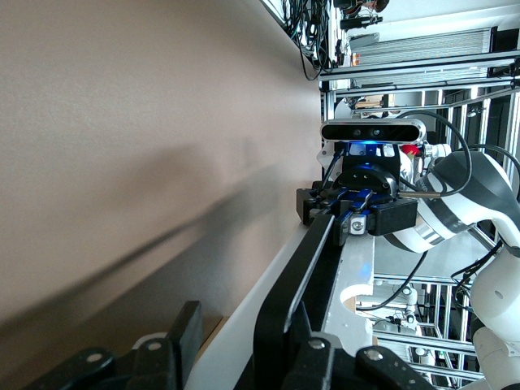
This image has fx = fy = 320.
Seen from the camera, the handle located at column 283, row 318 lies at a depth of 0.128m.
